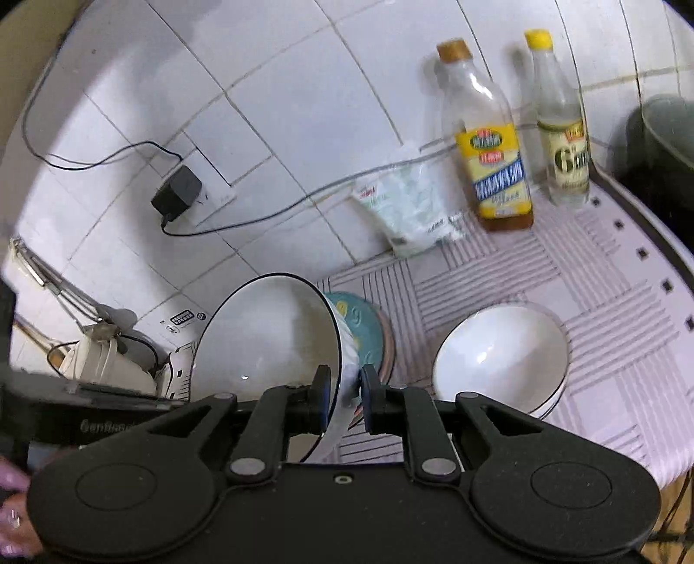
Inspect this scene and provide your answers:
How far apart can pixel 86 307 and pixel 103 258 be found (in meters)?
0.163

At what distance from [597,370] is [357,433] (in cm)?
27.3

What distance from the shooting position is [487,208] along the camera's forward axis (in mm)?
387

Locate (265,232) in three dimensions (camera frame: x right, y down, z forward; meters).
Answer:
(-0.118, -0.105, 0.479)

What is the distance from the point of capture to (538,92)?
27.2cm

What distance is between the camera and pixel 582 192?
33.6 centimetres

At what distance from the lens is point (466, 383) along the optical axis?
0.269 m

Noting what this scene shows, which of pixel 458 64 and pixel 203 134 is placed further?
pixel 203 134

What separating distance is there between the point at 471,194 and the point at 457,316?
20.3 centimetres

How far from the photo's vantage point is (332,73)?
31.6cm

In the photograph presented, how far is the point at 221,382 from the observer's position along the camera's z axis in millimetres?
184

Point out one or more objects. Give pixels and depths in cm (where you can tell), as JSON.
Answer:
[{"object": "white cooker", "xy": [109, 360], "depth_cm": 52.0}, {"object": "plugged-in cable", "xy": [178, 195]}, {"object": "large white bowl", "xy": [269, 339], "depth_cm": 19.3}, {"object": "blue plate", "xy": [362, 326], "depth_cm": 40.0}]

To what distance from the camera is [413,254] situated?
1.516 feet

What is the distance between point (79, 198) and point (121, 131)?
153 millimetres

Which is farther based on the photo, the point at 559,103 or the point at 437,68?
the point at 437,68

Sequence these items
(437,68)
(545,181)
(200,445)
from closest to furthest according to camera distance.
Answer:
1. (200,445)
2. (437,68)
3. (545,181)

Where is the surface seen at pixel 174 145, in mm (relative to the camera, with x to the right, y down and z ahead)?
(-227, -211, 356)

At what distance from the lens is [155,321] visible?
0.604 meters
